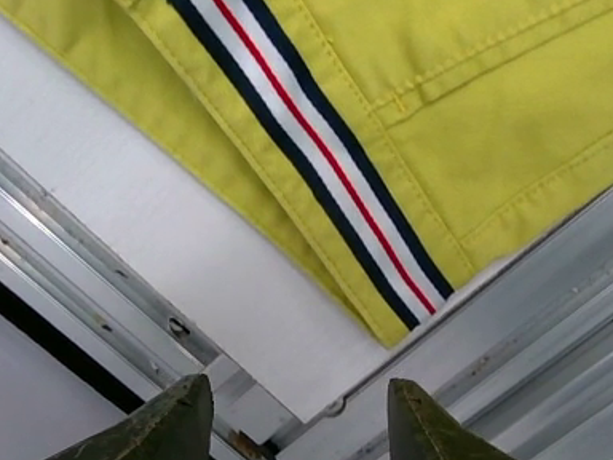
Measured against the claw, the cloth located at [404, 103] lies right.
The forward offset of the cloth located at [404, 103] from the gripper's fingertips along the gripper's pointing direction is 84 millimetres.
